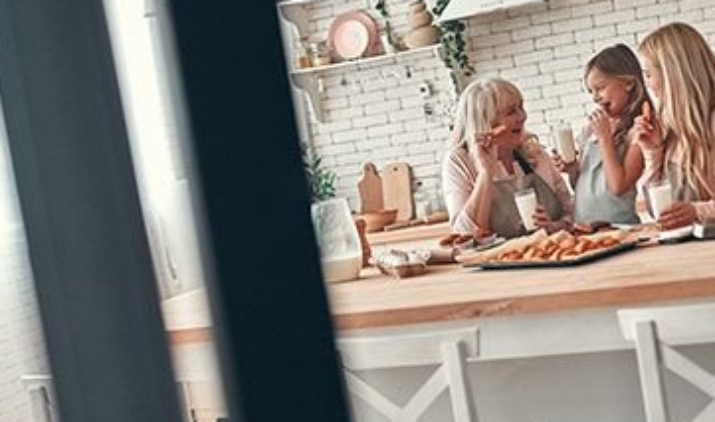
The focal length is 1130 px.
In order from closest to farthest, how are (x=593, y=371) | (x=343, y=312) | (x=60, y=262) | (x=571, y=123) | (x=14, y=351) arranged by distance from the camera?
(x=60, y=262), (x=14, y=351), (x=343, y=312), (x=593, y=371), (x=571, y=123)

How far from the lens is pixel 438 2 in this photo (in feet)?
19.1

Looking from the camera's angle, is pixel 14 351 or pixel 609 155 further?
pixel 609 155

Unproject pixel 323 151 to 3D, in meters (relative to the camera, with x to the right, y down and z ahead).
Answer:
(-0.19, -0.33, 6.30)

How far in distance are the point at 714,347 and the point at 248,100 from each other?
2641 millimetres

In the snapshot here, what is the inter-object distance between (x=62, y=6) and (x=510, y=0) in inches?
206

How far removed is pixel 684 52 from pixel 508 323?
3.49 ft

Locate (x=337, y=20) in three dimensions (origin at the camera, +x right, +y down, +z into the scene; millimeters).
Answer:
(-107, -1026, 6076)

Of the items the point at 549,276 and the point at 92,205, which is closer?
the point at 92,205

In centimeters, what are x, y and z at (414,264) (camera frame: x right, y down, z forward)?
(13, 12, 264)

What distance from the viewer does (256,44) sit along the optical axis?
233mm

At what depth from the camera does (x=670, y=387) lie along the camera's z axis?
2.84 metres

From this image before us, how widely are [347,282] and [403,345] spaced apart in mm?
555

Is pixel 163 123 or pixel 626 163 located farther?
pixel 626 163

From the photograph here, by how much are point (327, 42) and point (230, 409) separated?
19.7 feet

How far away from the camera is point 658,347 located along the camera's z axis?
80.9 inches

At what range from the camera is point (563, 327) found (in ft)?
7.60

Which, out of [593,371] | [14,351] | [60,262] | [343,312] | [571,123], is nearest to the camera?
[60,262]

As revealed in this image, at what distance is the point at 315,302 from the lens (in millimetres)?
238

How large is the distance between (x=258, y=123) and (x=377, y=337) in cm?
210

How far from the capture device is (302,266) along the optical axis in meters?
0.24

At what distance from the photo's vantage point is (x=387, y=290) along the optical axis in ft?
8.23

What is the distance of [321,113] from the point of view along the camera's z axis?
247 inches
